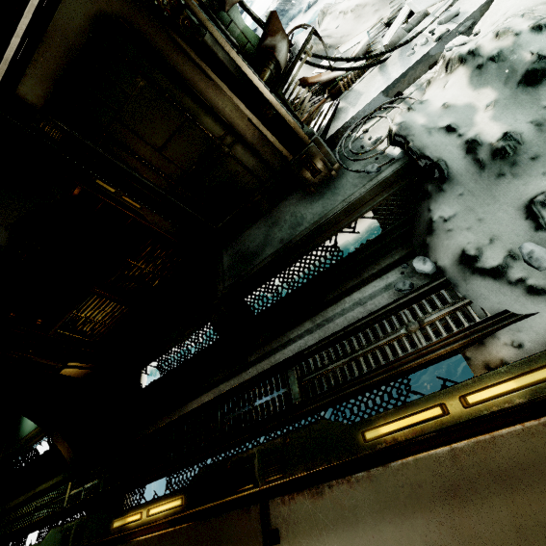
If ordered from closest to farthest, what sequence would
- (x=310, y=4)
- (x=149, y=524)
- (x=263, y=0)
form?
1. (x=149, y=524)
2. (x=310, y=4)
3. (x=263, y=0)

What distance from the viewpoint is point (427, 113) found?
2.66 meters

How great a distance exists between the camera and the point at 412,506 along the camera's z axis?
2088 millimetres

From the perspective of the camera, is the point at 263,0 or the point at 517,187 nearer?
the point at 517,187

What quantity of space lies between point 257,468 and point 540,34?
4100mm

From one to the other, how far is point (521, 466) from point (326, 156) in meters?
2.86

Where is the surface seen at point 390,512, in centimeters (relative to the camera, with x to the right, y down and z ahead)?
(78, 159, 215)

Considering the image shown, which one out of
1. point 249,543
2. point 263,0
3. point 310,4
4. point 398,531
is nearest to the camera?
point 398,531

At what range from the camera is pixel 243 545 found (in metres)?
2.72

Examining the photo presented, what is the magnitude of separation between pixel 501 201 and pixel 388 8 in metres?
4.62

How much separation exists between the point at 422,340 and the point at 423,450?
75cm

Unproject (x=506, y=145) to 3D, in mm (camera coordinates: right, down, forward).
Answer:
(1674, -922, 2240)

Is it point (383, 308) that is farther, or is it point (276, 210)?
point (276, 210)

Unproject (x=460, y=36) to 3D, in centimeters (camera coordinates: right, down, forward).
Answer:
(178, -225, 290)

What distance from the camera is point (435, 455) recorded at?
6.95ft

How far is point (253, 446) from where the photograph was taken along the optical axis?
10.4 ft

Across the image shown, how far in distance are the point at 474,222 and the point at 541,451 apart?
149cm

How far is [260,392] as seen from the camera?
332 centimetres

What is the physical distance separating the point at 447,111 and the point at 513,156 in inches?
26.0

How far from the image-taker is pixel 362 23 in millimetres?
5219

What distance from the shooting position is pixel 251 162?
3.53 m

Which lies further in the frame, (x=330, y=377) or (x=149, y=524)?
(x=149, y=524)

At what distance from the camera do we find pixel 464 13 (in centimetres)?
310
